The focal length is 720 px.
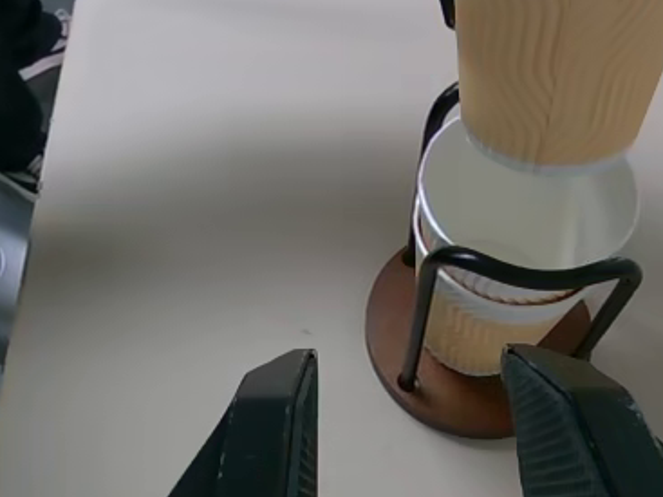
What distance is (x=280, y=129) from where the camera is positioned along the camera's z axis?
38.9 centimetres

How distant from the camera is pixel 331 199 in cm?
36.4

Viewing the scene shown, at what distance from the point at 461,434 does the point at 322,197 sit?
138mm

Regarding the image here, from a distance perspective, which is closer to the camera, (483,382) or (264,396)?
(264,396)

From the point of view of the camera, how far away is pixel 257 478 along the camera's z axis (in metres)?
0.069

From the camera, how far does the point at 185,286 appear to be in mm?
341

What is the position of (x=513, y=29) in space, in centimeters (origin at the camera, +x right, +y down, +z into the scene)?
(4.3, -5.2, 17.1)

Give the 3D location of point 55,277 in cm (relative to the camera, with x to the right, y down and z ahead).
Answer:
(-13.4, 1.4, 34.5)

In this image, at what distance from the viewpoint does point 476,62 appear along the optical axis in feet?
0.617

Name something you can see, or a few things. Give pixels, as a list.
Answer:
- white-rimmed cup (524, 234)
- brown-based black wire cup holder (461, 382)

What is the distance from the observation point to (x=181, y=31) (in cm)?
42.8

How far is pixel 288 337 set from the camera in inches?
12.87

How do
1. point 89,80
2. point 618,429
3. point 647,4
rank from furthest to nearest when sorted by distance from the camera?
point 89,80 > point 647,4 > point 618,429

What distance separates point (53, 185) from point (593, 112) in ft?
0.928

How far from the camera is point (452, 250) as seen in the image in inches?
8.92

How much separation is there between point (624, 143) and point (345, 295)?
0.165m

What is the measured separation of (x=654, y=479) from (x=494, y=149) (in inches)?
5.88

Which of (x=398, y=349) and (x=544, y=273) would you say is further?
(x=398, y=349)
